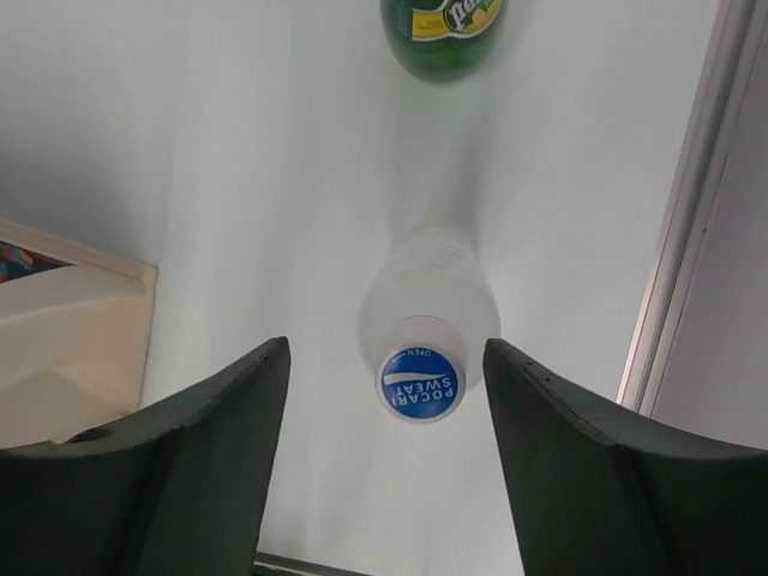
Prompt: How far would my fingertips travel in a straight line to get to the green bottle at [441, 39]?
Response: approx. 0.156m

